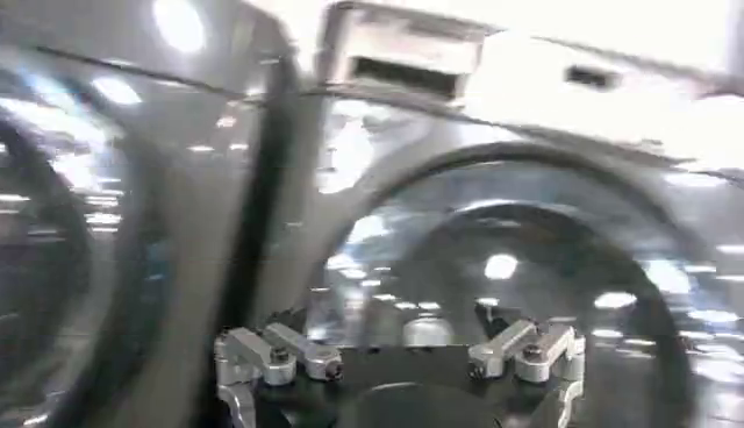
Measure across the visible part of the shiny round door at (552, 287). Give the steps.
Actual span: about 41.6 cm
Opposite edges: (354, 223), (698, 334)
Span in the image = sqrt((698 - 354)^2 + (334 - 223)^2) = 361 px
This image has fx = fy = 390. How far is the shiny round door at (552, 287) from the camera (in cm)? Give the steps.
Distance = focal length * actual span / span in the image = 390 * 41.6 / 361 = 44.9 cm
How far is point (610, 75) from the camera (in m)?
0.47
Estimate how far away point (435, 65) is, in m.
0.47
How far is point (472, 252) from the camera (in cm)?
47.1
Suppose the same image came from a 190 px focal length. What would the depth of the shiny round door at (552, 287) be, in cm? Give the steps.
Distance = focal length * actual span / span in the image = 190 * 41.6 / 361 = 21.9 cm
